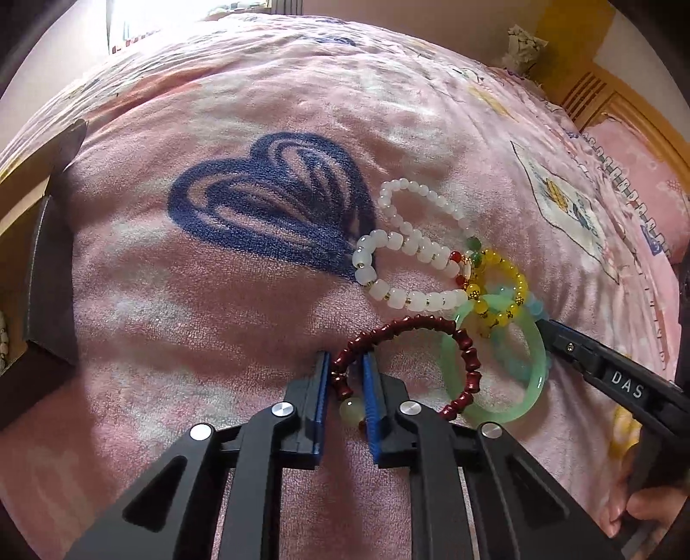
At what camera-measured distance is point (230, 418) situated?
3.50 inches

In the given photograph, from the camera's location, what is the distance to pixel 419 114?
0.215 metres

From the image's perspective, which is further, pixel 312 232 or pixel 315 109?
pixel 315 109

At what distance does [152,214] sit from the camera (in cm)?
11.6

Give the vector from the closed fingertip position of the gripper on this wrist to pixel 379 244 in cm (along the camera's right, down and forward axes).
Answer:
(2.0, -6.4, 1.5)

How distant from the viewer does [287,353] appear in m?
0.108

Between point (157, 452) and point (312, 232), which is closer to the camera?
point (157, 452)

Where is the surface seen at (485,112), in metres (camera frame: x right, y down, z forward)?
(0.228, -0.296, 0.304)

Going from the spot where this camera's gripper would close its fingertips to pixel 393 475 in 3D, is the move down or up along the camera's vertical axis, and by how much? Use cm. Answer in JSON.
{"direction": "down", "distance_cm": 4.1}

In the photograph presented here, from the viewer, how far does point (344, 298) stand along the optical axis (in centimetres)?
12.5

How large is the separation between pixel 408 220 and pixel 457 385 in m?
0.101

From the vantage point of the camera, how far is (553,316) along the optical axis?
0.151 m

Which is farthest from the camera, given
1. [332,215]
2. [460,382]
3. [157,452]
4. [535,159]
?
[535,159]

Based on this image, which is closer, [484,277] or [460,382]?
[460,382]

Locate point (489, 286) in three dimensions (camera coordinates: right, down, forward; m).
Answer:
(0.092, -0.006, 0.150)

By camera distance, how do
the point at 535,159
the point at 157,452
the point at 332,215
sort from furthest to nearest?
the point at 535,159 > the point at 332,215 > the point at 157,452

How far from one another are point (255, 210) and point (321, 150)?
0.067 metres

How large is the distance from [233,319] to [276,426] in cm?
5.4

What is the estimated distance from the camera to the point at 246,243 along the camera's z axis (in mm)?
120

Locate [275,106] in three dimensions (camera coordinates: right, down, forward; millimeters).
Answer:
(-56, -157, 172)

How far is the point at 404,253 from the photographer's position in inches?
5.84

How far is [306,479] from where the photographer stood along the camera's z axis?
0.085 metres

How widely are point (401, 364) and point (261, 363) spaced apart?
62 millimetres

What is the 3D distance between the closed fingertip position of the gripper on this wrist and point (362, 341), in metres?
0.025

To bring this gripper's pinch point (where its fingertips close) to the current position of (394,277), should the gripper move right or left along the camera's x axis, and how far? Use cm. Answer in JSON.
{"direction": "right", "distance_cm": 2.8}

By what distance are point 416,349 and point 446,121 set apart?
24.5 centimetres

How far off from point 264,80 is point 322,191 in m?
0.186
